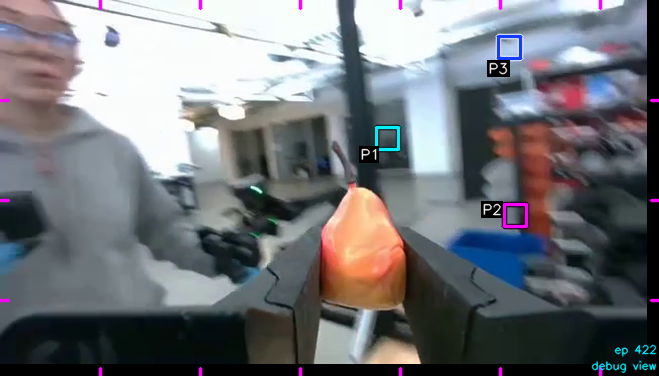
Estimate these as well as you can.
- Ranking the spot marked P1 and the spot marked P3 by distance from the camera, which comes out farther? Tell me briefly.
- The spot marked P1, it's more distant.
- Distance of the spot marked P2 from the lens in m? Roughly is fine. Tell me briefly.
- Its depth is about 2.4m.
